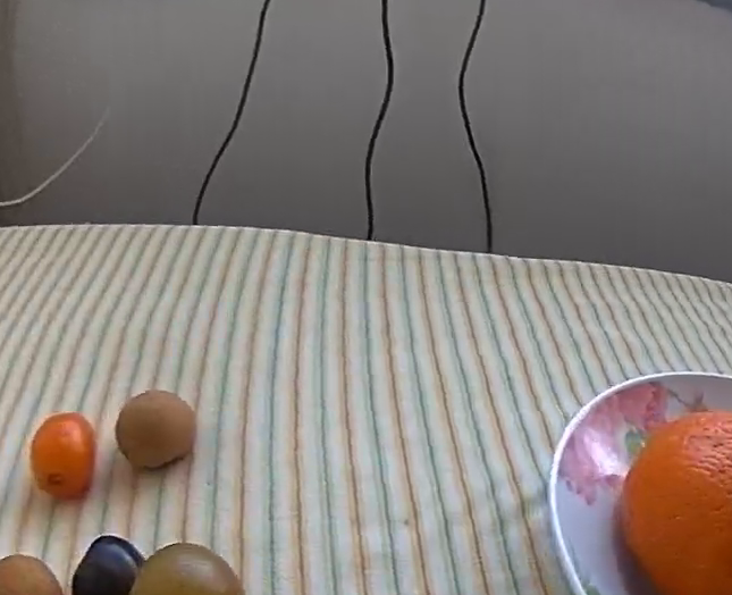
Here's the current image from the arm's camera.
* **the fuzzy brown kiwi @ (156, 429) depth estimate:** 0.217 metres.
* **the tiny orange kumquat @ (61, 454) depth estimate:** 0.204 metres.
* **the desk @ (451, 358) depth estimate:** 0.287 metres.
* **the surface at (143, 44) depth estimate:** 0.461 metres.
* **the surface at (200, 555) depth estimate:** 0.163 metres.
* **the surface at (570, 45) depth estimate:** 0.467 metres.
